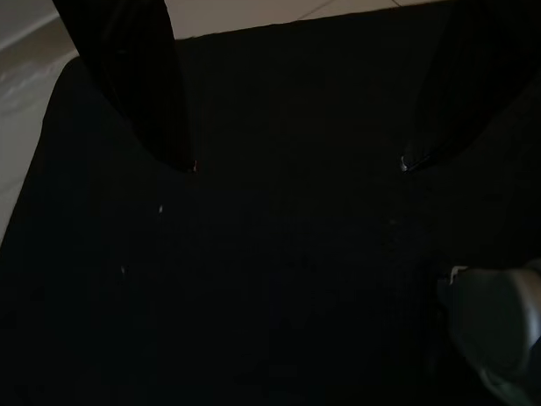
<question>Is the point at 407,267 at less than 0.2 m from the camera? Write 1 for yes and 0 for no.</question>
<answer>0</answer>
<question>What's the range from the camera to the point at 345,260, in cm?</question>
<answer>The point at 345,260 sits about 39.5 cm away.</answer>
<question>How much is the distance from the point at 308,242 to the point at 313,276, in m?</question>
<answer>Roughly 0.041 m in a straight line.</answer>
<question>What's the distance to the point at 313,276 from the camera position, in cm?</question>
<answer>The depth is 39.9 cm.</answer>
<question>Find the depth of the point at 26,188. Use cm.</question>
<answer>The depth is 60.2 cm.</answer>
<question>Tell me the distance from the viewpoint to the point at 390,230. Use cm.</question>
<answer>It's roughly 39.4 cm from the lens.</answer>
